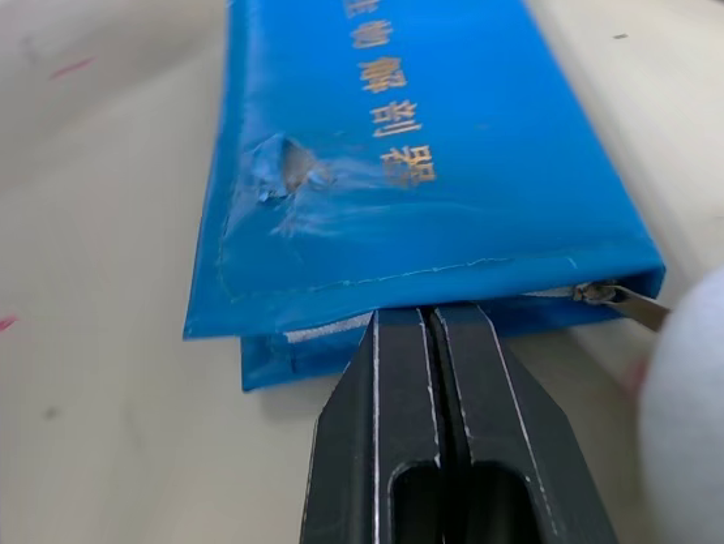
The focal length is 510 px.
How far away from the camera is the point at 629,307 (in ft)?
0.31

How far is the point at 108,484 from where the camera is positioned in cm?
10.4

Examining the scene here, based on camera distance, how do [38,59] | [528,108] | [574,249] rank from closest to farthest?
[574,249]
[528,108]
[38,59]

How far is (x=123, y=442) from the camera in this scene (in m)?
0.11

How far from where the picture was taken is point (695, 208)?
0.11 metres

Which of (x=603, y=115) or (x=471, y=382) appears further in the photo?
(x=603, y=115)

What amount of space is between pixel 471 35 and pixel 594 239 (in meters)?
0.07

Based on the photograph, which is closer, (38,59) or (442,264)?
(442,264)

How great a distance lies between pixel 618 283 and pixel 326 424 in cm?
6.4

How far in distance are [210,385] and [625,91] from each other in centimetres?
12.6

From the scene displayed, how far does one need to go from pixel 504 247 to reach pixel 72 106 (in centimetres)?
16.9

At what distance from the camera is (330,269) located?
3.91 inches

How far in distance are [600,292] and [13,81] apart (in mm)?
229

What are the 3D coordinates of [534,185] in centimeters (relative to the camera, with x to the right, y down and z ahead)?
(3.5, -1.8, 10.4)

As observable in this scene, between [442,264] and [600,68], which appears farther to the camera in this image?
[600,68]

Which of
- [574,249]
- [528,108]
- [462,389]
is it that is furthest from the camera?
[528,108]

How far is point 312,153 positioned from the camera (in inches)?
4.66

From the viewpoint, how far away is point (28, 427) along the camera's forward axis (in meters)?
0.12

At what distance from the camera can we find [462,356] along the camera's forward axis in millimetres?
71

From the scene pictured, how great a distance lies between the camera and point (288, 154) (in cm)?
11.9

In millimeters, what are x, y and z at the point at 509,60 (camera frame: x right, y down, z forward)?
(38, -54, 129)

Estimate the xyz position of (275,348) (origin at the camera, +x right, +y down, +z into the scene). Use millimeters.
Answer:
(-18, 16, 105)

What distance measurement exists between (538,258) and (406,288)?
2.4 centimetres
